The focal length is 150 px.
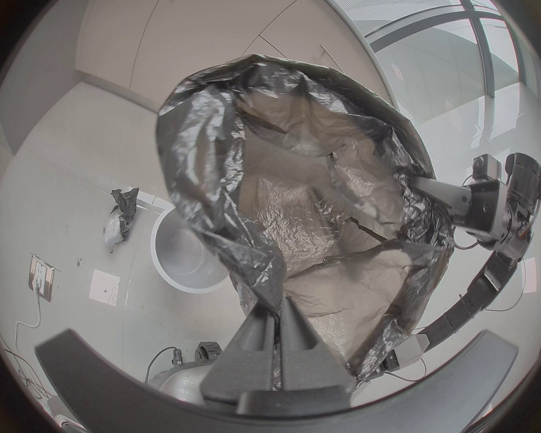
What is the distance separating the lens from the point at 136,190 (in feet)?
1.224

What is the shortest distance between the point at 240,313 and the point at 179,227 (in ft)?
1.438

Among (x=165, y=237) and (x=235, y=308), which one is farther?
(x=235, y=308)

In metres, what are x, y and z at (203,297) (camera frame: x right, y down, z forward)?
(-0.256, 0.312, 0.514)

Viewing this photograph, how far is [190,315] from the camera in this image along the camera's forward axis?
1.507ft

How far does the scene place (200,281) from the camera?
0.398 m

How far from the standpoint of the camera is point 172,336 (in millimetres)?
386

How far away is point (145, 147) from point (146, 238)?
39.1 centimetres

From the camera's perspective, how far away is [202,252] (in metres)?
0.558

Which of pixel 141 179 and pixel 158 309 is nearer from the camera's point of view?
pixel 158 309

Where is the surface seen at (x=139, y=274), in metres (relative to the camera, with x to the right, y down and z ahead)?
(-0.440, 0.195, 0.392)

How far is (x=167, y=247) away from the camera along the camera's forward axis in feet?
1.575

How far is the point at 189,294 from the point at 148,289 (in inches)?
5.84

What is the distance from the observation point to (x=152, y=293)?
1.315ft

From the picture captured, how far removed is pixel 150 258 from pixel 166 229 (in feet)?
0.466

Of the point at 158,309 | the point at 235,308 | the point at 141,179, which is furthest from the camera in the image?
the point at 235,308

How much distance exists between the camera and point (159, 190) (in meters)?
0.515

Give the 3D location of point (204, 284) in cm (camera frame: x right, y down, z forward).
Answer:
(-16.9, 17.3, 34.8)

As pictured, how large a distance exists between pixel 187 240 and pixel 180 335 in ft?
1.170

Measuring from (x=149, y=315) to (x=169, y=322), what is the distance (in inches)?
2.83

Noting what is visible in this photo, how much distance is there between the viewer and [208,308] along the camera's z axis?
51.1 cm

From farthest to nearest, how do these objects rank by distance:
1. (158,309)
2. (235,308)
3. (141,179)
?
(235,308) > (141,179) > (158,309)
